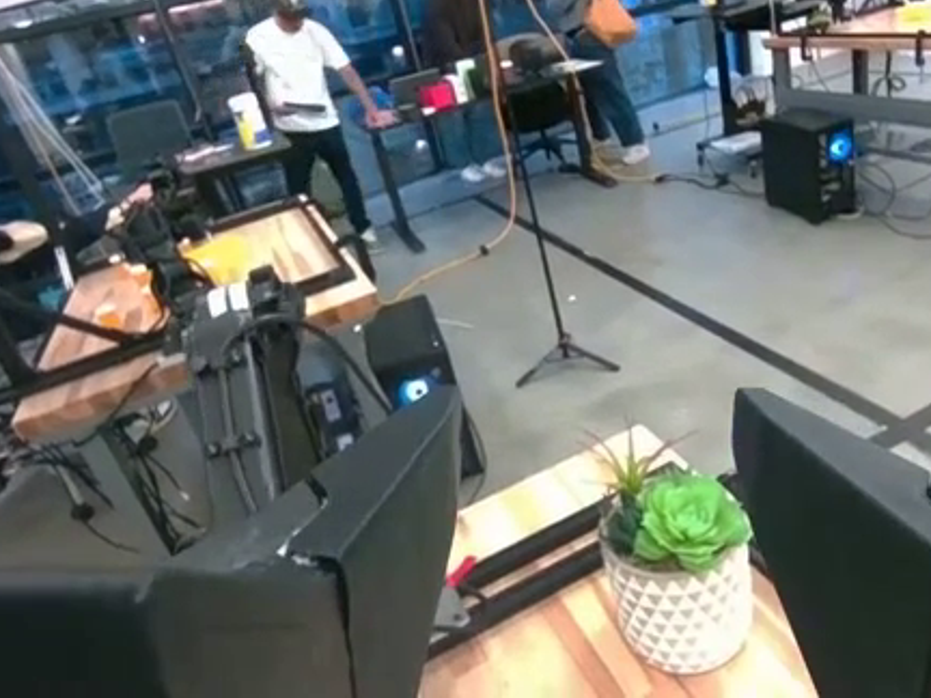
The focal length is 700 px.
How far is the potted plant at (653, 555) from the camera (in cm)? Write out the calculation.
Actual size: about 12.3 cm
Edge pixels: (604, 555), (746, 555)
Size in the image = 746 - 604 = 142 px
Depth = focal length * actual size / size in the image = 700 * 12.3 / 142 = 60.6 cm
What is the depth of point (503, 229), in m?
4.594
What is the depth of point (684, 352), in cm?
281.8
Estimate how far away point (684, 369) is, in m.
2.705
